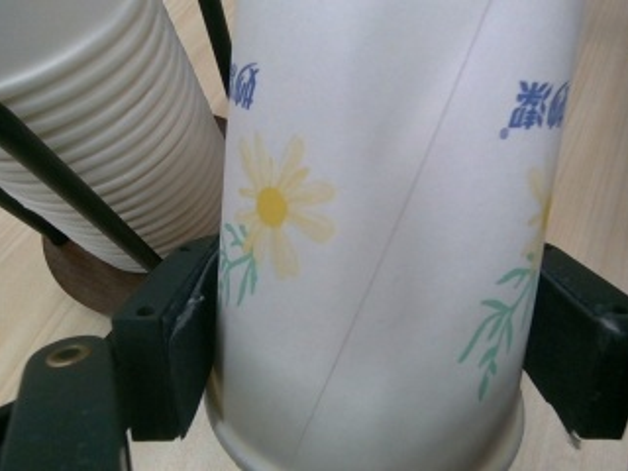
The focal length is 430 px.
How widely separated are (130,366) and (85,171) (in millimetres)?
72

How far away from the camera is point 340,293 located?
0.182ft

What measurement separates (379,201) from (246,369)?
1.37 inches

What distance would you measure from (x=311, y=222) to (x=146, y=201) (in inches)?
3.94

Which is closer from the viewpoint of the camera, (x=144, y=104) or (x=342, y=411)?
(x=342, y=411)

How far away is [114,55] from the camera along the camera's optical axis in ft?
0.330

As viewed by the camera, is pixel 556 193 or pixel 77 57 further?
pixel 556 193

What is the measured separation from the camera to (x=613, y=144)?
213 millimetres

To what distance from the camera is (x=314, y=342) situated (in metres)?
0.058

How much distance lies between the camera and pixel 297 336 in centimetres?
5.9

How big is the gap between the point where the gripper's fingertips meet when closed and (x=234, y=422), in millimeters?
54

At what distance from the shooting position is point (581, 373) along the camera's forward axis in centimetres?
6.3

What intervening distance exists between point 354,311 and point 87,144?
90 mm

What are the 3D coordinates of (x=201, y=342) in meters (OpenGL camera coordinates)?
(-0.020, -0.019, -0.078)

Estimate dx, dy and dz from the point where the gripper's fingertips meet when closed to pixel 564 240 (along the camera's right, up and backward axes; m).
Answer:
(0.102, 0.005, -0.076)

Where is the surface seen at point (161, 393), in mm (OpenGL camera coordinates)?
(-24, -25, -67)

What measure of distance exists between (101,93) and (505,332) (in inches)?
3.99

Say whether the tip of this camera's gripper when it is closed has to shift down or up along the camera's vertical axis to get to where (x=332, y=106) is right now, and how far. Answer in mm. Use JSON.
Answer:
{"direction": "up", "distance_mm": 23}

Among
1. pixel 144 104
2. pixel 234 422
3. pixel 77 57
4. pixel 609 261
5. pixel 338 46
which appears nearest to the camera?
pixel 338 46

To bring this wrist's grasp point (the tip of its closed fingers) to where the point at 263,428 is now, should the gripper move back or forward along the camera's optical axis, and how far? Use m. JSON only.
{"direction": "back", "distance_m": 0.047}

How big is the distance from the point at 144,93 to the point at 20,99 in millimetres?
29

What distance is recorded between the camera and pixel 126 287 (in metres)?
0.177

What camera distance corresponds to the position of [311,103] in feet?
0.171

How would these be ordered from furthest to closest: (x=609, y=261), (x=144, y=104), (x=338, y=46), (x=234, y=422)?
(x=609, y=261) > (x=144, y=104) > (x=234, y=422) > (x=338, y=46)

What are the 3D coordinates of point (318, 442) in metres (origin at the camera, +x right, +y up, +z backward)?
(0.001, -0.030, -0.061)

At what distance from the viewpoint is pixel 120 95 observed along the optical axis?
107 millimetres
